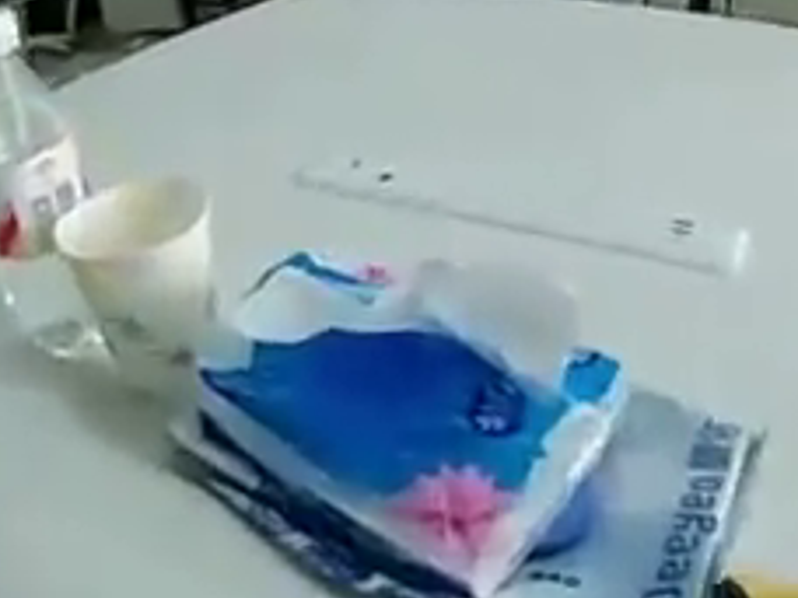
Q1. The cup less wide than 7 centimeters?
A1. yes

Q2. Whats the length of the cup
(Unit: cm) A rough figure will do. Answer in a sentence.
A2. The actual length of the cup is close to 10 centimeters.

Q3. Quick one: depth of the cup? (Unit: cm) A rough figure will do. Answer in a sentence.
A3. Looking through the camera, the cup is about 31 centimeters away.

